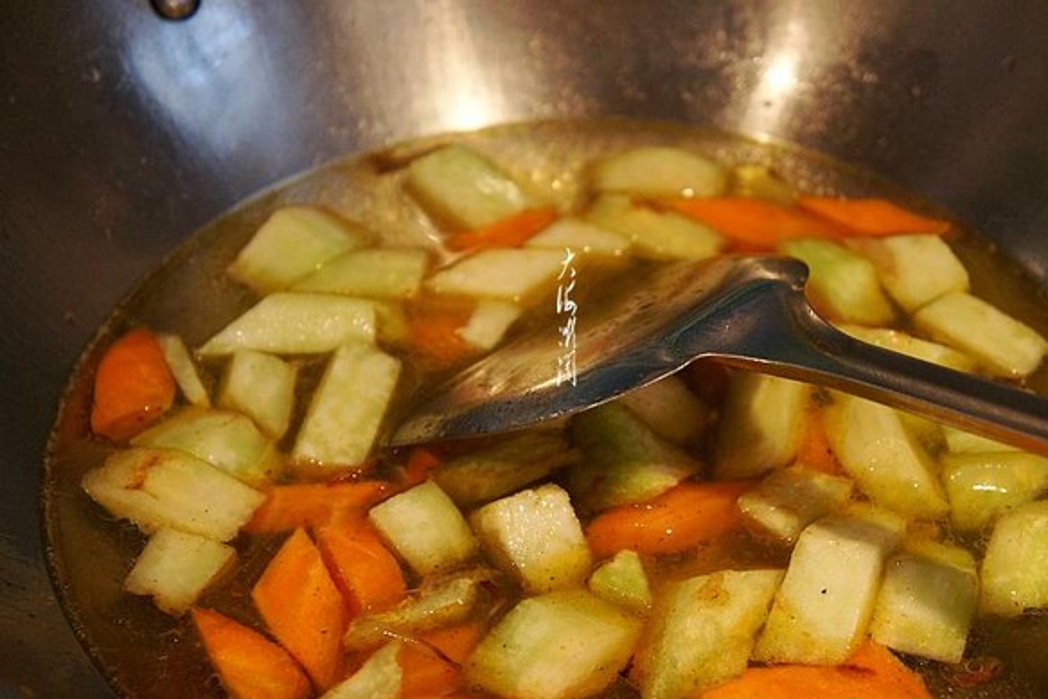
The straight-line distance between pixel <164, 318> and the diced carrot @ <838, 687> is 181 millimeters.
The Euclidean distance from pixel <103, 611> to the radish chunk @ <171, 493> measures 27 millimeters.
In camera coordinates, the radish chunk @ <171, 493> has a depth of 373 millimeters.
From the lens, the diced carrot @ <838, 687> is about 344 millimeters away.
